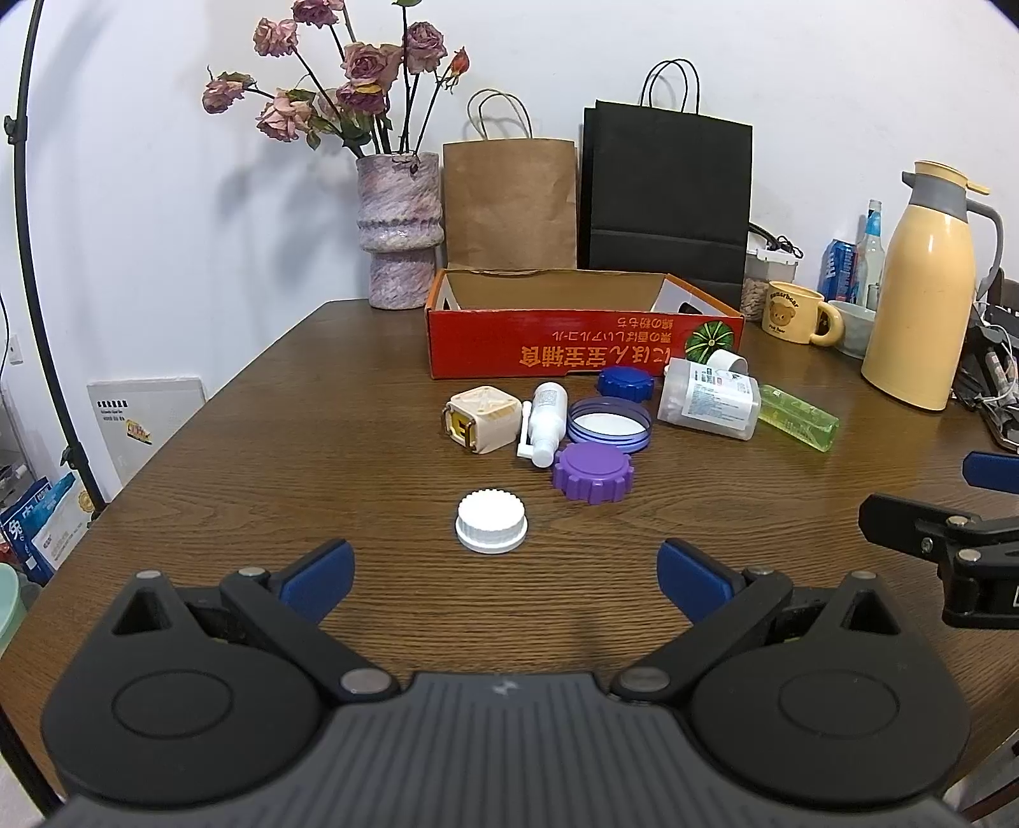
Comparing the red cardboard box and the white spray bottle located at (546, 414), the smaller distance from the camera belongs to the white spray bottle.
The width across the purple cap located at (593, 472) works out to 5.3 centimetres.
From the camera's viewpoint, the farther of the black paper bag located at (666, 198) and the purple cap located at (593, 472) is the black paper bag.
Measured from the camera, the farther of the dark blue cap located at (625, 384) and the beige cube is the dark blue cap.
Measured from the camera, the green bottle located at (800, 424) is 36.1 centimetres away.
